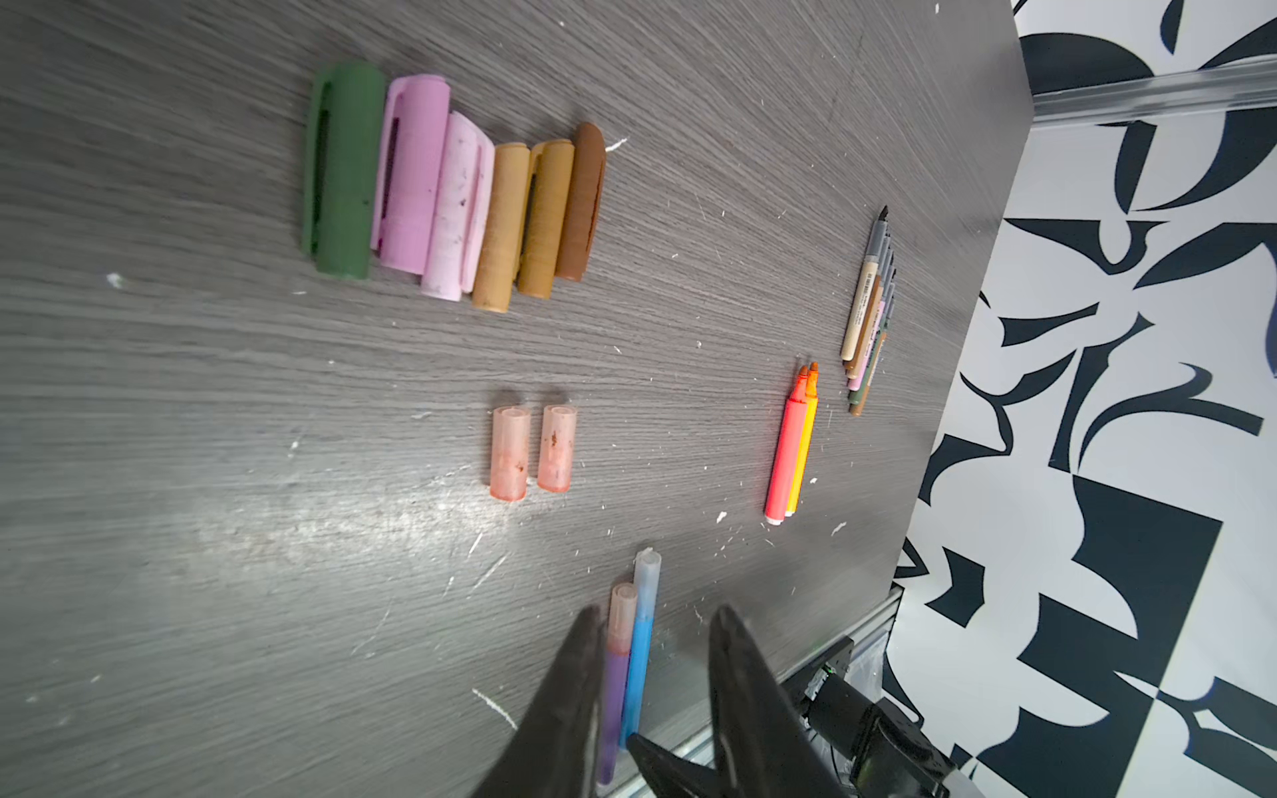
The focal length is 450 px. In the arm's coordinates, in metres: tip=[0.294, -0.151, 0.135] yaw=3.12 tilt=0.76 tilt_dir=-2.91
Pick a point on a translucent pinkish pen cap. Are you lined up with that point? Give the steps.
Translucent pinkish pen cap: pixel (512, 419)
Going straight down, the gripper lands at: (448, 450)
Error right in the picture ≈ 0.023 m
Error up in the picture ≈ 0.010 m
Picture right, in the arm's axes = (cos(yaw), sin(yaw)) = (cos(3.12), sin(3.12)) = (-1.000, 0.022)
Picture up, in the arm's axes = (-sin(yaw), cos(yaw)) = (-0.022, -1.000)
Move = error right × picture right + error up × picture up = 0.023 × (-1.000, 0.022) + 0.010 × (-0.022, -1.000) = (-0.023, -0.009) m
Goal = tip + move = (0.294, -0.151) + (-0.023, -0.009) = (0.271, -0.160) m
Length of the move = √((-0.023)² + (-0.009)²) = 0.025 m
Lined up (within 0.02 m)? 0.025 ≥ 0.02, so no
